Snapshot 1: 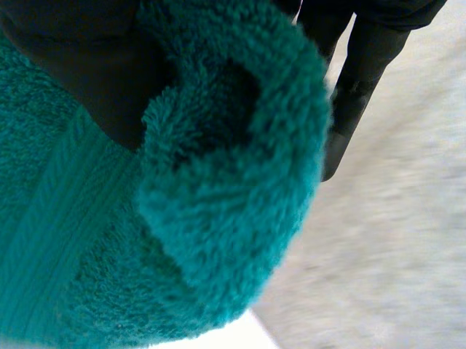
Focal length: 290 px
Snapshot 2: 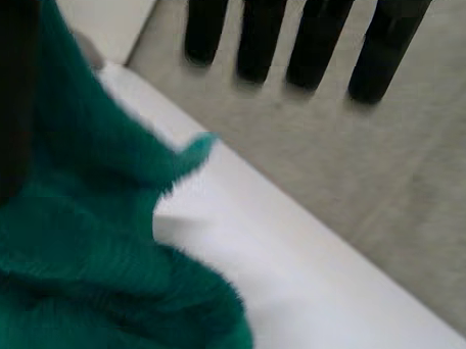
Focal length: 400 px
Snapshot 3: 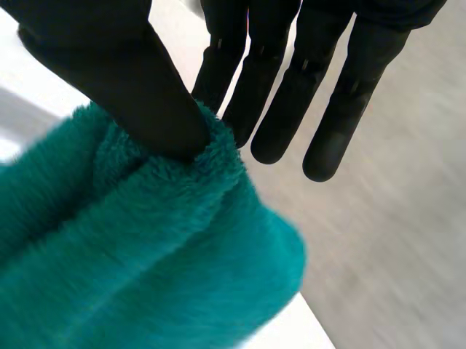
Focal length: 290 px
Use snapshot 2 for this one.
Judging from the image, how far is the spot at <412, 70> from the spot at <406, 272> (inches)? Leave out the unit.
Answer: 9.9
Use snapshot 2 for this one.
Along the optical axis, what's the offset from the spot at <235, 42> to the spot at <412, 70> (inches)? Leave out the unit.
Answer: -6.2
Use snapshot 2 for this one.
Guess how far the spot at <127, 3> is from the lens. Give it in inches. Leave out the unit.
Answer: 29.3
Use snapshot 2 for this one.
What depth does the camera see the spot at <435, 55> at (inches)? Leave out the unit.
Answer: 20.1
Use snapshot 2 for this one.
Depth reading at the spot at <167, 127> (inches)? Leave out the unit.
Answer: 21.9
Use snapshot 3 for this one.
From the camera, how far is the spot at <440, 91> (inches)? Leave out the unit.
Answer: 24.2
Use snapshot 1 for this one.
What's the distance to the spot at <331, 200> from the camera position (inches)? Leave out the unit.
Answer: 22.3
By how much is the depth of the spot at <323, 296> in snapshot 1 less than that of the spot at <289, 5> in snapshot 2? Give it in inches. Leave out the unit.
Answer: 3.9
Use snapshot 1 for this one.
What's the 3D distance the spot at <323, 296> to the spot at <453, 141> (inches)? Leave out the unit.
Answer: 14.6
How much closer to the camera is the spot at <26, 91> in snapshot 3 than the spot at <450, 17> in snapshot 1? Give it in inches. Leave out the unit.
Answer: 8.2
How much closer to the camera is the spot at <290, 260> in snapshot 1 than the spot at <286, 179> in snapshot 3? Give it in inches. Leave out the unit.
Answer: 7.3
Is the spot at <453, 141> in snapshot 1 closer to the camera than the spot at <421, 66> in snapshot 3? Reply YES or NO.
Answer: YES
